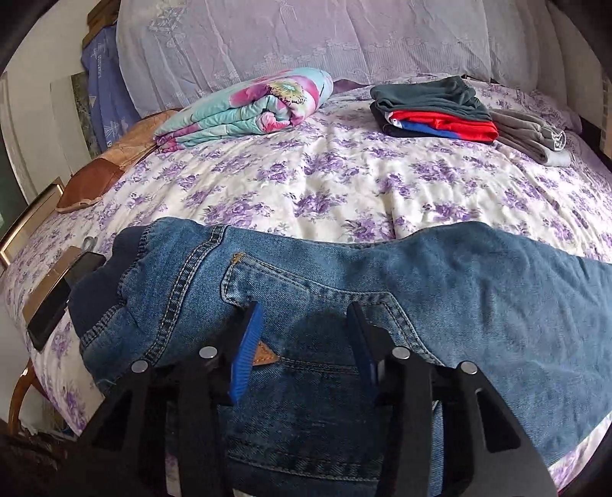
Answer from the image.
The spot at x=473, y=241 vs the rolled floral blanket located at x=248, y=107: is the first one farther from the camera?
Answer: no
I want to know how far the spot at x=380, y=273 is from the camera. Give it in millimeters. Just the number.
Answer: 140
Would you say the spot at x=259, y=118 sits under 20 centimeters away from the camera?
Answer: no
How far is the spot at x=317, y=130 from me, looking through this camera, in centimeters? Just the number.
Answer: 42
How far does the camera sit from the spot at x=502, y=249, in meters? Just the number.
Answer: 0.12
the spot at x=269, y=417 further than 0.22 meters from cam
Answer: no
